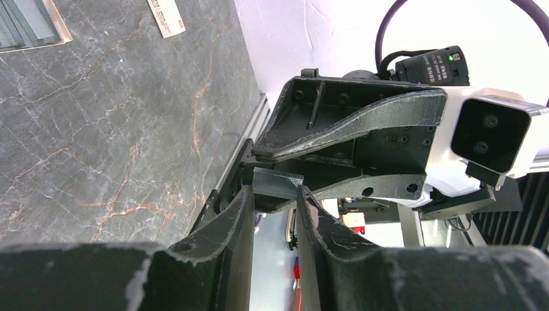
Q1. How far from the spot at [216, 150] is the spot at [350, 251] in centimeters?
A1. 37.1

Q2. Tell me how much more distant the spot at [470, 48] is than the spot at [449, 205]. Report lengths in centimeters.
A2. 11.7

Q3. How far do you reckon the spot at [491, 107] is from the spot at [470, 48] in centimeters?
A3. 53.3

Q4. How far does the spot at [335, 164] lie from the point of view of this shot in centimeters?
A4. 19.4

Q5. I'm trying to figure out if the spot at [350, 251] or the spot at [169, 239] is closer to the camera. Which?
A5. spot at [350, 251]

